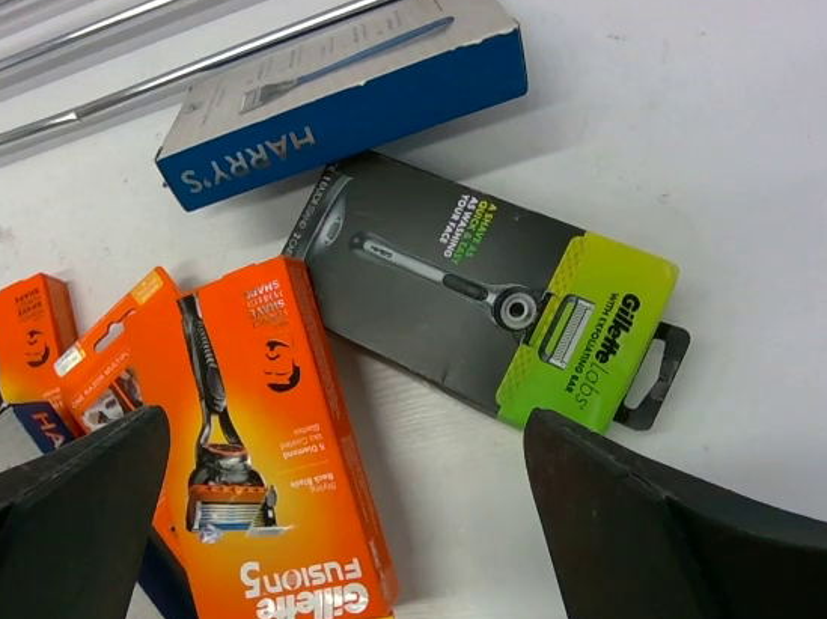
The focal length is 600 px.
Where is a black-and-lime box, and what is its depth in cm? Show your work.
Location: (524, 312)
Edge pixels: (292, 232), (675, 373)
Size in the image = √((675 - 292)² + (373 - 232)²) = 408 px
Real size ≈ 20.2 cm
Depth = focal length × real size / size in the image = 600 × 20.2 / 408 = 29.7 cm
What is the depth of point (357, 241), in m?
0.307
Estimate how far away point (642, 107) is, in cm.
33.4
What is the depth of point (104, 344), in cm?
36.7
